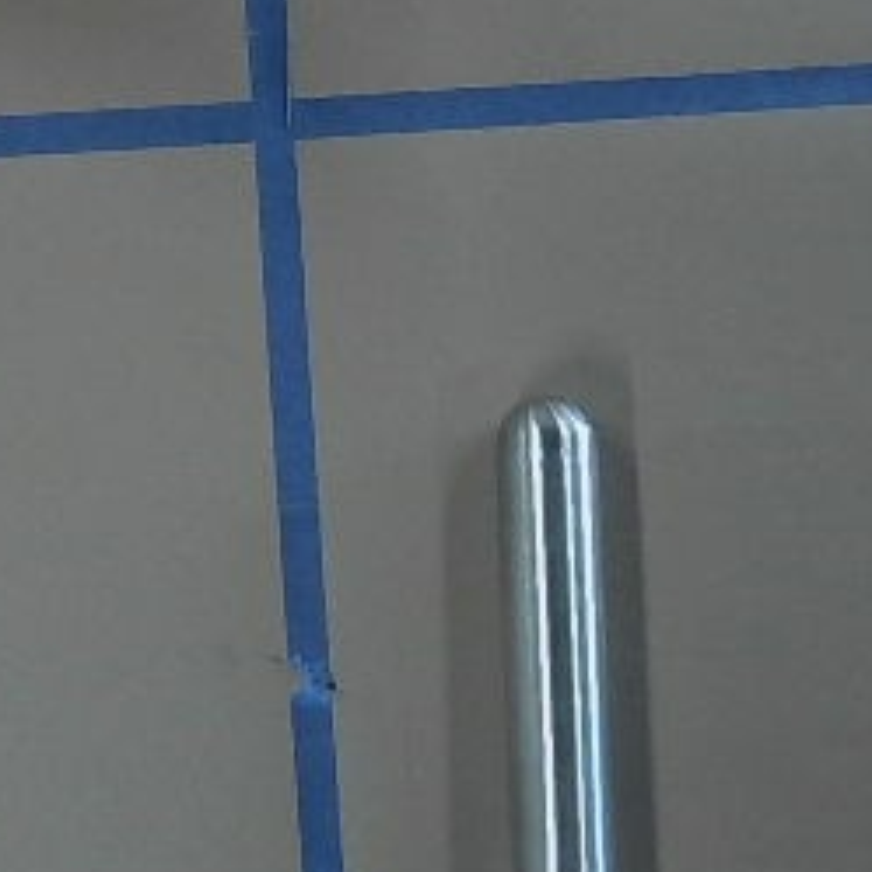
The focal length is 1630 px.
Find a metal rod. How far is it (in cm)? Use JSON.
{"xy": [551, 492], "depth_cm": 38.0}
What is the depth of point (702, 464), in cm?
39.7
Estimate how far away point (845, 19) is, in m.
0.398
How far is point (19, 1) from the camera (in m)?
0.390
